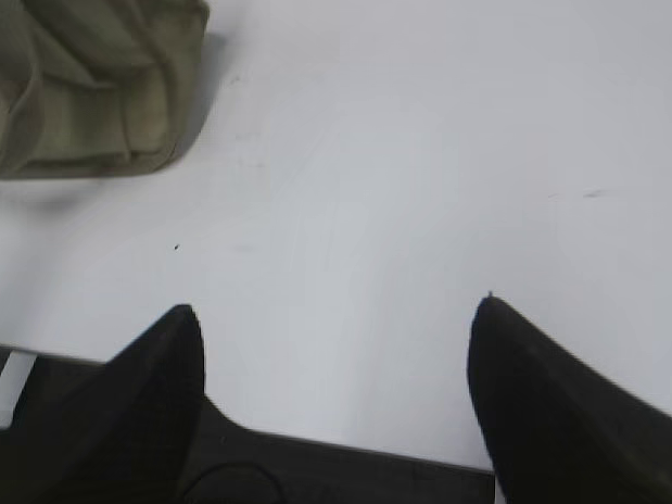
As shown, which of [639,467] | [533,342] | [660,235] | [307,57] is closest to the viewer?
[639,467]

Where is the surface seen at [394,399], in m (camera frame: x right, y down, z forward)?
(0.033, 0.082, 0.301)

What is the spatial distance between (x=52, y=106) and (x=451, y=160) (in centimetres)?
26.8

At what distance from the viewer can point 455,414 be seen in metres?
0.295

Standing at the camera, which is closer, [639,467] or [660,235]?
[639,467]

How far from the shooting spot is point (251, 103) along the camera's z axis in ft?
1.345

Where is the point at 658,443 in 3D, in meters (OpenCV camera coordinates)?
(0.041, 0.024, 0.068)

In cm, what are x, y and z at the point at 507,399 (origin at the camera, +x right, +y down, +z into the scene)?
(3.2, 2.7, 10.0)

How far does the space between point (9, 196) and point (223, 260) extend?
0.566ft

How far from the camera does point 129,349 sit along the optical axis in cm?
9.8

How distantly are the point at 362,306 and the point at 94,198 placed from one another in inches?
8.18

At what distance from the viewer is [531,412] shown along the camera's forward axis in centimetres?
9.0

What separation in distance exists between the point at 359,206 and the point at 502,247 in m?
0.095

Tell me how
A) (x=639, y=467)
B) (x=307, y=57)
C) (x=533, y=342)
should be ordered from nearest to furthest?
(x=639, y=467) < (x=533, y=342) < (x=307, y=57)

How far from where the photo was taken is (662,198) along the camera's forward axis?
33.7 centimetres

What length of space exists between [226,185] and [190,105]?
7.7cm

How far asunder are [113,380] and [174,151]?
1.080 ft

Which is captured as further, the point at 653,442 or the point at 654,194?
the point at 654,194

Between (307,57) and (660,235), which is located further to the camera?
(307,57)

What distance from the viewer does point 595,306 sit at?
312 mm

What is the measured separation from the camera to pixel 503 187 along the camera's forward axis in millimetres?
350

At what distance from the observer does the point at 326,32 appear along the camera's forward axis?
0.437 m

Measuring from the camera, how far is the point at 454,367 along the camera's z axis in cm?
30.5
